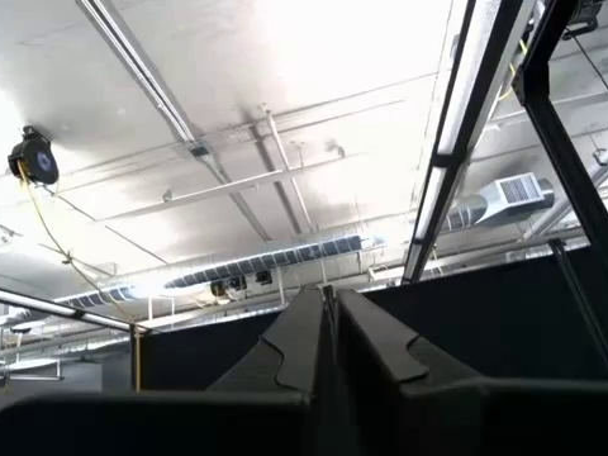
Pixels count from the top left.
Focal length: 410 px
Distance of pixel (193, 355) from camera < 3 m?
=> yes
Which is nearer to us in this shot, pixel (248, 357) or pixel (124, 120)?
=> pixel (248, 357)
Pixel (252, 300) or pixel (295, 105): which one is nearer the camera?
=> pixel (295, 105)
Could you estimate how far pixel (186, 148) is from the camera (m)?
=> 2.18
